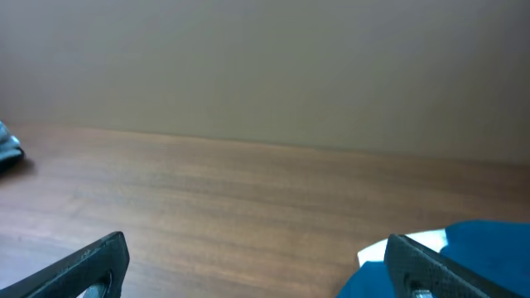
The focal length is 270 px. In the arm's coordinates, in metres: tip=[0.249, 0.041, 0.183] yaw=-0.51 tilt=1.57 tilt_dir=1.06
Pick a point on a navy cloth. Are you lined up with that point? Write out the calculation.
Navy cloth: pixel (489, 247)
Spot straight below the gripper: below the picture
Gap right in the picture ≈ 0.270 m
Gap up in the picture ≈ 0.169 m
Picture right, in the arm's axes = (cos(yaw), sin(yaw)) = (cos(-0.51), sin(-0.51)) = (0.873, -0.488)
Picture up, in the arm's axes = (-sin(yaw), cos(yaw)) = (0.488, 0.873)
Move = gap right × picture right + gap up × picture up = 0.270 × (0.873, -0.488) + 0.169 × (0.488, 0.873) = (0.318, 0.016) m
Target = tip + move = (0.249, 0.041) + (0.318, 0.016) = (0.567, 0.057) m
Distance to move = √(0.318² + 0.016²) = 0.318 m
Lined up (within 0.02 m)? 0.318 ≥ 0.02, so no
